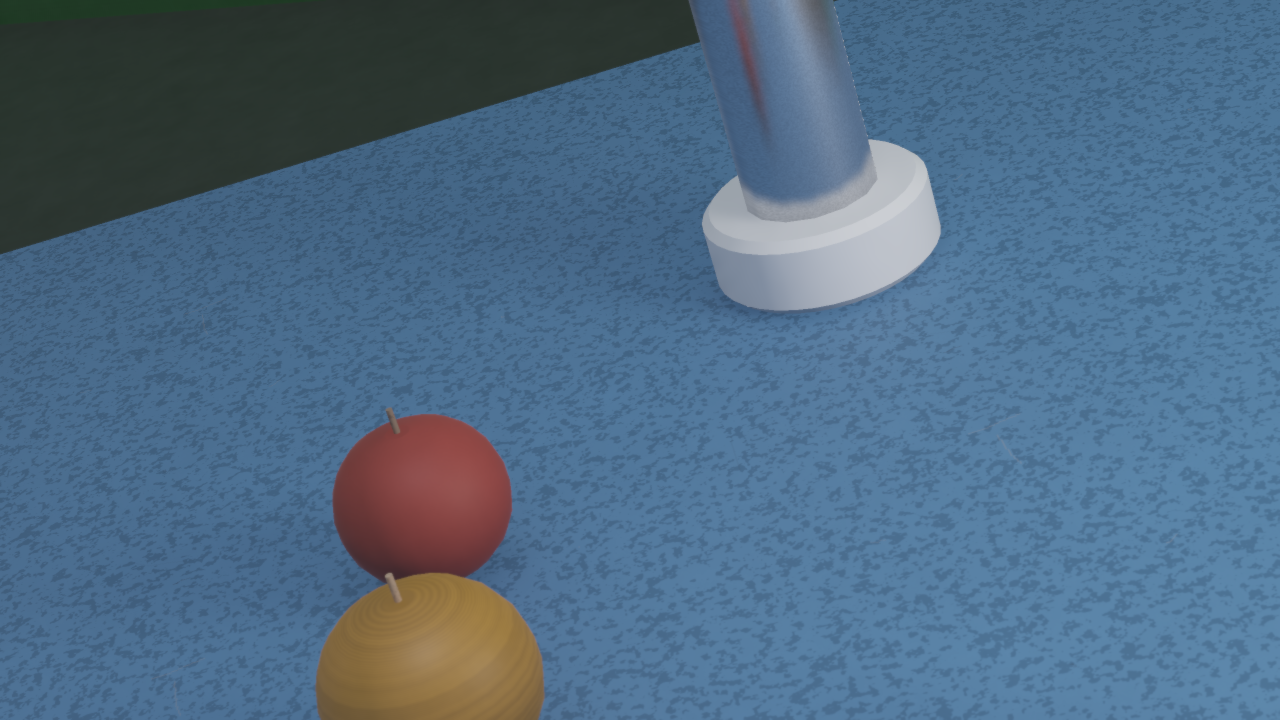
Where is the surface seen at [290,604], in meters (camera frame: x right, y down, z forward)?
(-0.135, 0.094, 1.003)

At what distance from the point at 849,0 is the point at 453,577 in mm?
617

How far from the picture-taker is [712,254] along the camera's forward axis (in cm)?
111.6

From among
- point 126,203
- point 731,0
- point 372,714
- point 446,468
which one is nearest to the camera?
point 372,714

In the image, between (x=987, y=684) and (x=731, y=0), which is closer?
(x=987, y=684)

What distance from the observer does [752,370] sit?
106.6 centimetres

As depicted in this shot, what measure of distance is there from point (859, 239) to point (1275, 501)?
0.248m

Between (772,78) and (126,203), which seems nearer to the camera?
(772,78)

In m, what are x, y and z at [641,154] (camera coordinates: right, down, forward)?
(0.001, -0.102, 1.288)

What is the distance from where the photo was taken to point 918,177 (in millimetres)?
1102

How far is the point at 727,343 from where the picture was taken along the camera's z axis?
1.092 meters

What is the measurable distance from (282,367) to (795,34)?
295 millimetres

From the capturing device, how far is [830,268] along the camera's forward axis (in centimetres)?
108.0

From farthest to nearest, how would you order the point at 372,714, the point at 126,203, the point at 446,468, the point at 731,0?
the point at 126,203 > the point at 731,0 > the point at 446,468 > the point at 372,714

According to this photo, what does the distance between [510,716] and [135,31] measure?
306.8 cm

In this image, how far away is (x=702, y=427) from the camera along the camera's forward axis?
3.399 ft

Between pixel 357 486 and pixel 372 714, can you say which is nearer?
pixel 372 714

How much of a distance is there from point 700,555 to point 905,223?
20.5cm

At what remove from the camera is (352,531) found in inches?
37.77

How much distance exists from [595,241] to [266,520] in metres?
0.233

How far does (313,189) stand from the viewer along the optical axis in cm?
136.4

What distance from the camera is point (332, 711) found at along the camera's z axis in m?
0.841

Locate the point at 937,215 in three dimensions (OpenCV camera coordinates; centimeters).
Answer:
(12.8, -6.2, 112.0)
